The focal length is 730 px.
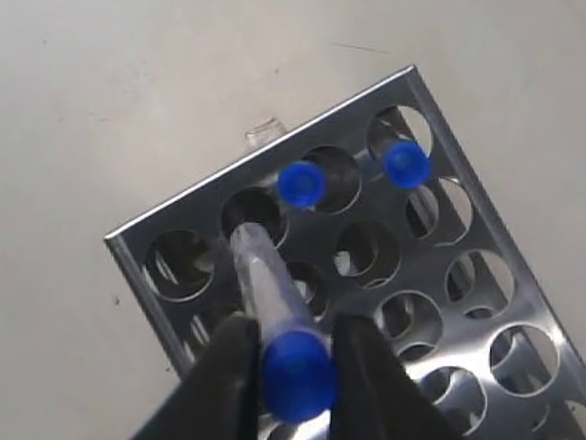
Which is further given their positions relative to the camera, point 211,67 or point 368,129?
point 211,67

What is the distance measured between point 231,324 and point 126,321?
199 millimetres

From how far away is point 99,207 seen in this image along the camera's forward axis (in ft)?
0.987

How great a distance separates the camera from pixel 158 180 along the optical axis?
303 mm

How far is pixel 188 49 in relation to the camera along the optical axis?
0.995 feet

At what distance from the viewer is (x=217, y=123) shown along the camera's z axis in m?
0.304

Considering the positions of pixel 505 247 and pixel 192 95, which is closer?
pixel 505 247

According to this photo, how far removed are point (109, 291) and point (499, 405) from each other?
0.522 feet

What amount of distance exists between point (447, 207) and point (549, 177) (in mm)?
110

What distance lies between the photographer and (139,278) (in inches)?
8.57

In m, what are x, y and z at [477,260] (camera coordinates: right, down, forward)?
(0.057, 0.012, 0.226)

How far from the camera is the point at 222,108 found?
0.304 m

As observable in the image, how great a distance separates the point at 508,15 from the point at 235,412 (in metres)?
0.272

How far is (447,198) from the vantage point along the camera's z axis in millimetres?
226

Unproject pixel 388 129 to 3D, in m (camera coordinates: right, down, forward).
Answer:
(0.030, -0.028, 0.226)

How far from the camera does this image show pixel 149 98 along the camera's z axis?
0.302m

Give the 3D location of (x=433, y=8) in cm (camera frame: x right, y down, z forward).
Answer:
(6.1, -9.2, 31.1)

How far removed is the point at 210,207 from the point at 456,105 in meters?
0.141

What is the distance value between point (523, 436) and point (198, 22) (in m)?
0.200

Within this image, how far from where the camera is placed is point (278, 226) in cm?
22.4
